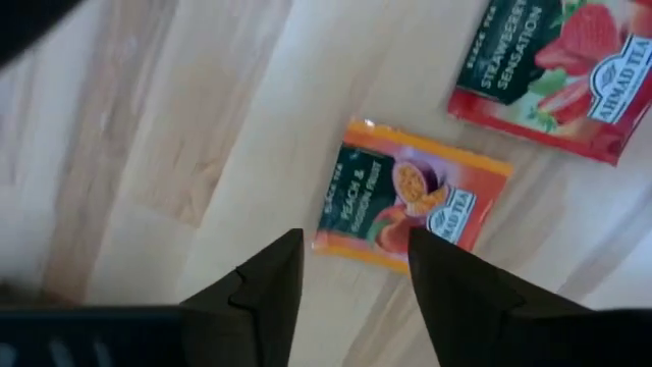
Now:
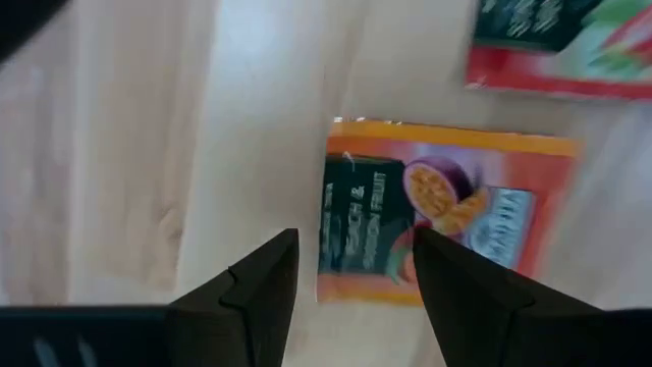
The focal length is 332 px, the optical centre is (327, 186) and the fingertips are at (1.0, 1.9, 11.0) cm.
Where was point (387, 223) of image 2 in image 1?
[375, 200]
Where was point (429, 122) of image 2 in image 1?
[417, 134]
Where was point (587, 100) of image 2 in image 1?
[522, 140]
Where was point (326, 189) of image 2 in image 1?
[337, 167]
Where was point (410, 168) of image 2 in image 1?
[399, 164]
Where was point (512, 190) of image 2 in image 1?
[465, 192]
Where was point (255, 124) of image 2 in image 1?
[293, 110]
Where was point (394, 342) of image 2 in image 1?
[361, 296]
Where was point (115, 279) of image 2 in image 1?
[153, 213]
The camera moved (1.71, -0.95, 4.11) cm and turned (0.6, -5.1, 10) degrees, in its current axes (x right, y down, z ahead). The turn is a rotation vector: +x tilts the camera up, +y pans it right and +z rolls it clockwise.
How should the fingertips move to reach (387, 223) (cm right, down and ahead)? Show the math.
In image 1: (375, 200)
Lens distortion: small
With the camera's turn undone = (375, 200) rotated by (-0.6, 5.1, -10) degrees = (408, 192)
Disparity in y = 192 - 223 = -31 px
Pixels from centre = 192 - 186 = 6 px
Depth = (focal length * move down - pixels from centre * move ahead) / disparity = (332 * (-0.95) - 6 * 4.11) / (-31) = (-315.4 - 24.66) / (-31) = -340.06 / (-31) = 11.0 cm
Right of the camera = (x - centre x) * depth / focal length = (387 - 327) * 11.0 / 332 = 2.0 cm
Down from the camera = (y - centre y) * depth / focal length = (223 - 186) * 11.0 / 332 = 1.2 cm
From the fingertips = (right, down, depth) - fingertips = (2.0, 1.2, 11.0) - (1.0, 1.9, 11.0) = (1.0, -0.7, 0.0) cm
Between the fingers? yes
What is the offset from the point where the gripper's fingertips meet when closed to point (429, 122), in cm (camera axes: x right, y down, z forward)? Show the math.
In image 1: (417, 134)
Lens distortion: small
With the camera's turn undone = (417, 134) rotated by (-0.6, 5.1, -10) degrees = (439, 118)
Disparity in x = 439 - 429 = 10 px
Pixels from centre = 439 - 327 = 112 px
Depth = (focal length * move right - pixels from centre * move ahead) / disparity = (332 * 1.71 - 112 * 4.11) / 10 = (567.72 - 460.32) / 10 = 107.4 / 10 = 10.7 cm
Right of the camera = (x - centre x) * depth / focal length = (429 - 327) * 10.7 / 332 = 3.3 cm
Down from the camera = (y - centre y) * depth / focal length = (122 - 186) * 10.7 / 332 = -2.1 cm
From the fingertips = (right, down, depth) - fingertips = (3.3, -2.1, 10.7) - (1.0, 1.9, 11.0) = (2.3, -4.0, -0.3) cm
Between the fingers? no
